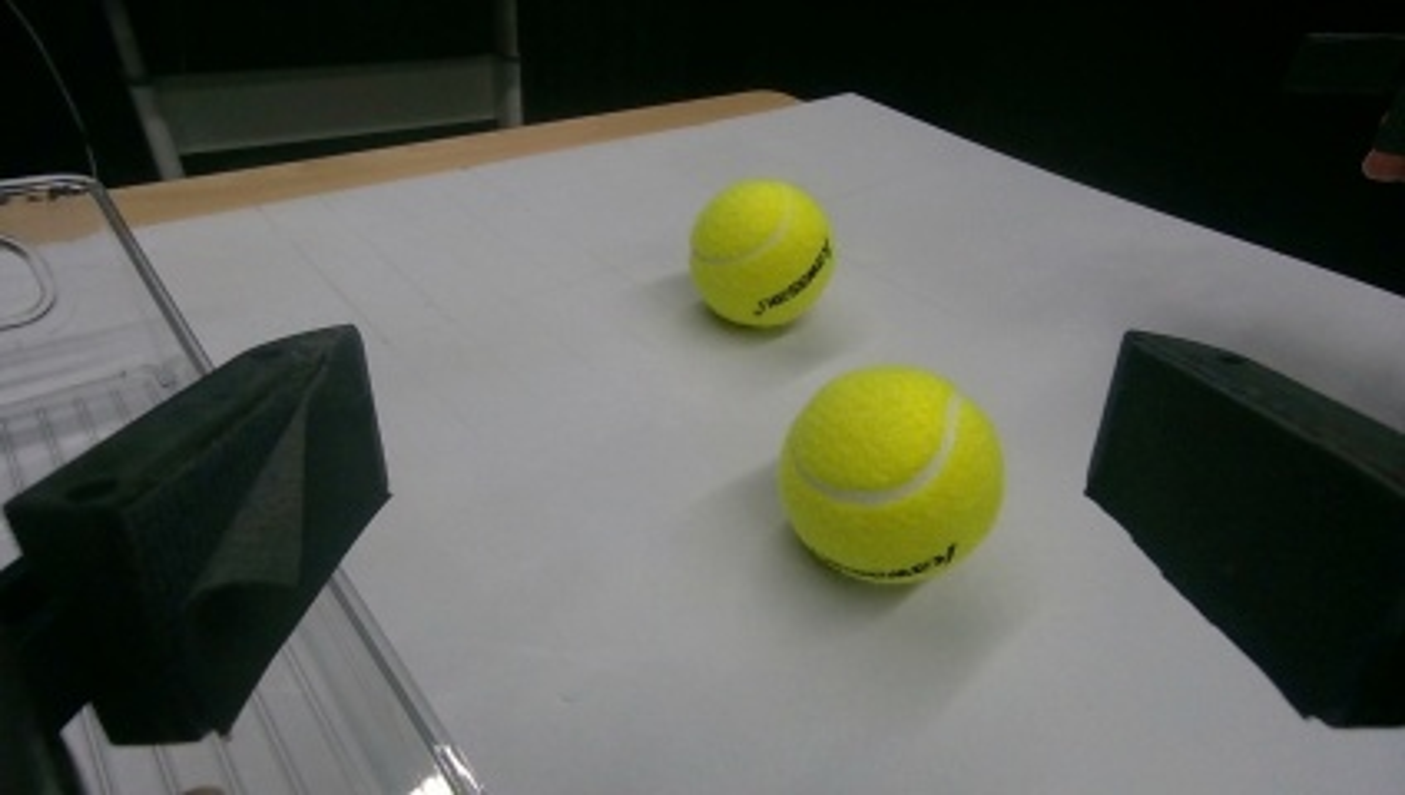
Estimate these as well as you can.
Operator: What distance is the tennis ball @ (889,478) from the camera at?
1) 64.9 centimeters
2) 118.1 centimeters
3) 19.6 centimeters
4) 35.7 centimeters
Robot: 3
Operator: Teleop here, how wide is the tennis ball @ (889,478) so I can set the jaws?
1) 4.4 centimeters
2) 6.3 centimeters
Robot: 2
